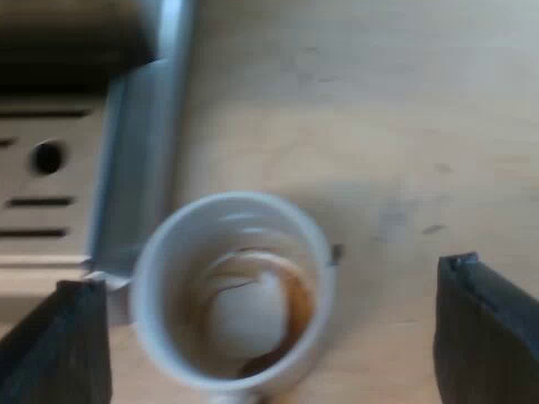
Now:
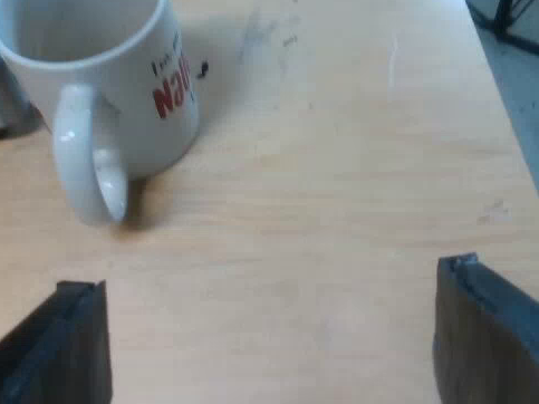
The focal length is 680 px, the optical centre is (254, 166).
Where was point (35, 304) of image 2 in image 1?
out of view
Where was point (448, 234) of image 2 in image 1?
out of view
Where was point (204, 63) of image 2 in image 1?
[337, 248]
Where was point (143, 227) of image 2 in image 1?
out of view
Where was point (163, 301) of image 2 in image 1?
out of view
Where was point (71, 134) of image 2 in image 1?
out of view
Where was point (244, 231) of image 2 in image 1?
out of view
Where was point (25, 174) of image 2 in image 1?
[148, 369]
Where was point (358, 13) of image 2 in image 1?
[512, 202]
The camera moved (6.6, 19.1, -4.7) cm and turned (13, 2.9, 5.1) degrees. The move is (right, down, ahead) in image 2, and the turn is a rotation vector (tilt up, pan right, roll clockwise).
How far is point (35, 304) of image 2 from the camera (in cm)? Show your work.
Same point in image 1: out of view, so can't triangulate
Depth by eye ≈ 33.4 cm
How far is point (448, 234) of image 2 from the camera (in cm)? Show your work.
Same point in image 1: out of view, so can't triangulate
Depth by eye ≈ 33.4 cm
